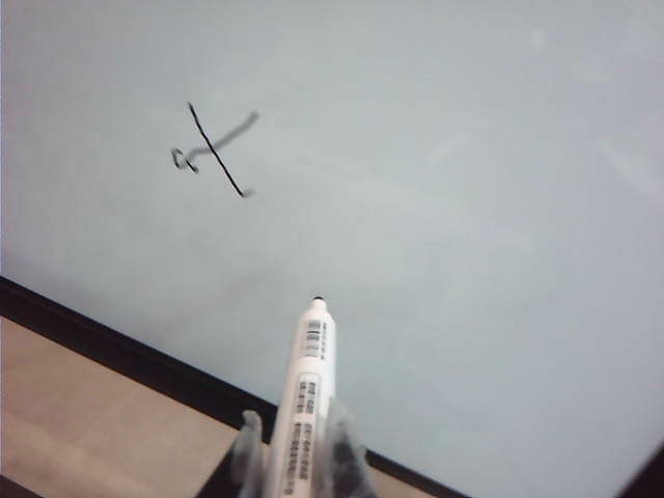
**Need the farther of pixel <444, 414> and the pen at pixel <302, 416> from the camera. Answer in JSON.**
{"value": "pixel <444, 414>"}

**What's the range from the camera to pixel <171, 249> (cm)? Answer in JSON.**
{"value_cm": 36.8}

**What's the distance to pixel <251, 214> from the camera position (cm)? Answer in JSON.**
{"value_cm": 33.7}

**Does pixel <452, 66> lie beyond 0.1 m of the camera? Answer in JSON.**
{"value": true}

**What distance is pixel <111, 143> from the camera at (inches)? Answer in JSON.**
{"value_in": 13.9}

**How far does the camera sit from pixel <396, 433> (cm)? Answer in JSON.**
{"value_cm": 35.9}

